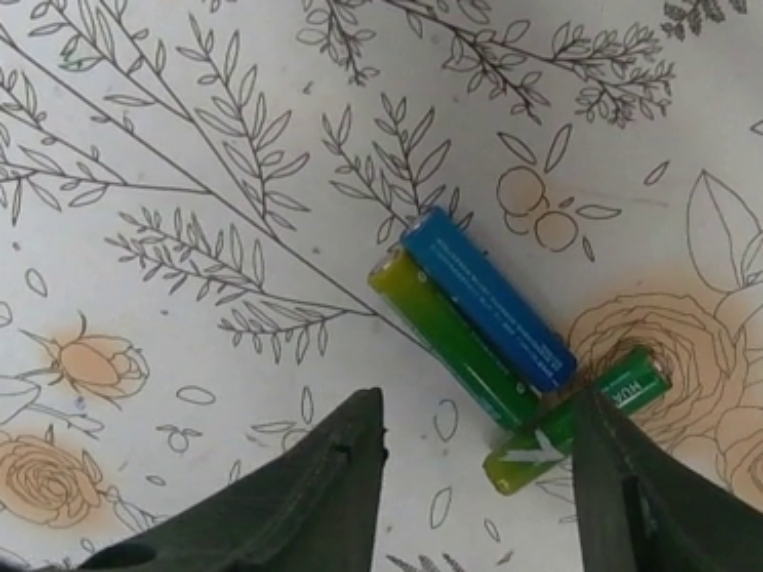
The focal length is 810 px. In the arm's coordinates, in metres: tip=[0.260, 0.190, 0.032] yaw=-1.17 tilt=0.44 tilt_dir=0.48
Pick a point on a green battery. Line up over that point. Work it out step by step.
Green battery: at (509, 400)
Spot straight below the gripper: (480, 374)
Error right in the picture ≈ 0.006 m
Error up in the picture ≈ -0.006 m
Picture right, in the arm's axes = (cos(yaw), sin(yaw)) = (cos(-1.17), sin(-1.17)) = (0.390, -0.921)
Picture up, in the arm's axes = (-sin(yaw), cos(yaw)) = (0.921, 0.390)
Move = error right * picture right + error up * picture up = 0.006 * (0.390, -0.921) + (-0.006) * (0.921, 0.390) = (-0.003, -0.008) m
Goal = tip + move = (0.260, 0.190) + (-0.003, -0.008) = (0.257, 0.182) m
Length of the move = sqrt((-0.003)^2 + (-0.008)^2) = 0.009 m
Lined up to begin with (within 0.02 m)? 0.009 < 0.02, so yes
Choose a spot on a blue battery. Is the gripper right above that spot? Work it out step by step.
Blue battery: at (435, 242)
Spot straight below the gripper: (480, 374)
Error right in the picture ≈ -0.008 m
Error up in the picture ≈ 0.027 m
Picture right, in the arm's axes = (cos(yaw), sin(yaw)) = (cos(-1.17), sin(-1.17)) = (0.390, -0.921)
Picture up, in the arm's axes = (-sin(yaw), cos(yaw)) = (0.921, 0.390)
Move = error right * picture right + error up * picture up = -0.008 * (0.390, -0.921) + 0.027 * (0.921, 0.390) = (0.022, 0.018) m
Goal = tip + move = (0.260, 0.190) + (0.022, 0.018) = (0.282, 0.208) m
Length of the move = sqrt(0.022^2 + 0.018^2) = 0.028 m
Lined up (within 0.02 m)? 0.028 >= 0.02, so no
